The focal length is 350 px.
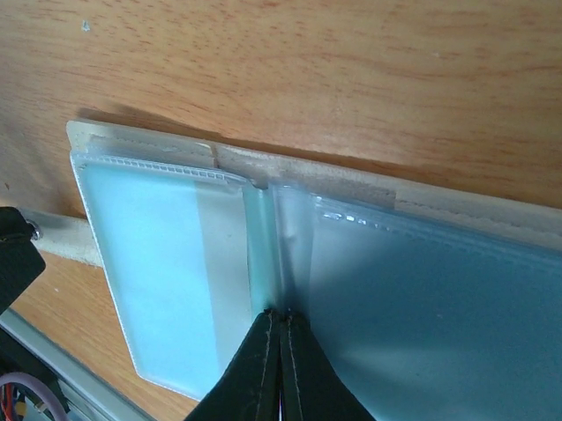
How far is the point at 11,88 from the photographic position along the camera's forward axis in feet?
0.400

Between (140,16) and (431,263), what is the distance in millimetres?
83

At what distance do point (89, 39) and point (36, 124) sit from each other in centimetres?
5.2

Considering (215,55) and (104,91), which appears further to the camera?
(104,91)

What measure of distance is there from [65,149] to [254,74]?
87 mm

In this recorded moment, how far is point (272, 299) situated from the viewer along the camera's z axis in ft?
0.287

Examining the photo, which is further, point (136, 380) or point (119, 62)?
point (136, 380)

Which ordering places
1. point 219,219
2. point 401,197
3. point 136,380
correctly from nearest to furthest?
point 401,197 < point 219,219 < point 136,380

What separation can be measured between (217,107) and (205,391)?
0.098 meters

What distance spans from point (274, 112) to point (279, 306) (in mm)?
47

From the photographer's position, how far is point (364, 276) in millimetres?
71

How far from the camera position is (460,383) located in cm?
7.0

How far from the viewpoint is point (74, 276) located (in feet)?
0.548

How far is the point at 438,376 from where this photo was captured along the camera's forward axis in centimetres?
7.2

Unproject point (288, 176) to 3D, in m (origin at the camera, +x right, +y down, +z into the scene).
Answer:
(0.002, -0.007, 0.075)

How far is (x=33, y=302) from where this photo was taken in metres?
0.222

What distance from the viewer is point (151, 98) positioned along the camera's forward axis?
0.290ft

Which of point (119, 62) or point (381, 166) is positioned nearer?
point (381, 166)

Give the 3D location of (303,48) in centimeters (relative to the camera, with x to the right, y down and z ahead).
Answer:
(0.4, -3.0, 6.3)

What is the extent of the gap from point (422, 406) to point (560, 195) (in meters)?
0.053

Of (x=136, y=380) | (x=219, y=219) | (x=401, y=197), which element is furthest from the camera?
(x=136, y=380)

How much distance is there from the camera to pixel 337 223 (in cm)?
7.0

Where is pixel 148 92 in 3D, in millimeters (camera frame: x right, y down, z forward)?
(-34, -30, 88)
